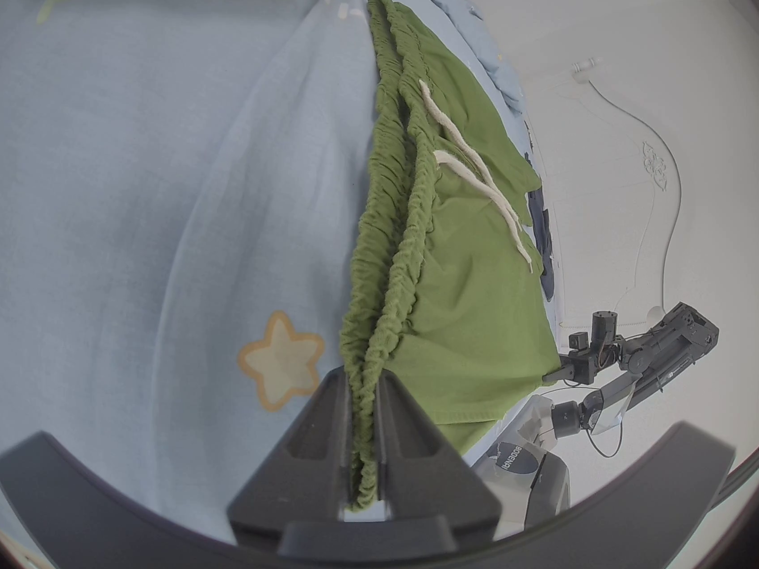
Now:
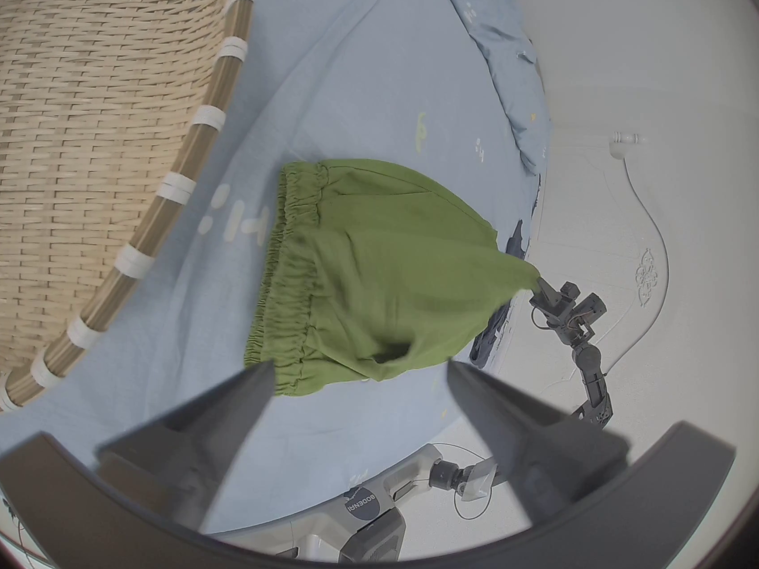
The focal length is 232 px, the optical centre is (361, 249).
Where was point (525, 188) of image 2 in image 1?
[518, 126]
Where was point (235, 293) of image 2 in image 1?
[352, 49]
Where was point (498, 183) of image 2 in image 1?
[496, 106]
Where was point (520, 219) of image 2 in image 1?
[525, 152]
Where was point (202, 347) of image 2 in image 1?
[328, 74]
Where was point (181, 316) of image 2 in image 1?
[309, 39]
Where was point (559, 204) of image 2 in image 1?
[552, 139]
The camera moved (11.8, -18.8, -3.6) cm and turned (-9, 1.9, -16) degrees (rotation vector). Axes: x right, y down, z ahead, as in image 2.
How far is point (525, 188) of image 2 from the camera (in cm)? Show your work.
Same point in image 1: (518, 126)
Lens distortion: too large to triangulate
Depth by eye ≈ 73.9 cm
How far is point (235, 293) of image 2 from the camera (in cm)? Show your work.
Same point in image 1: (352, 49)
Lens distortion: too large to triangulate
Depth by eye ≈ 14.5 cm
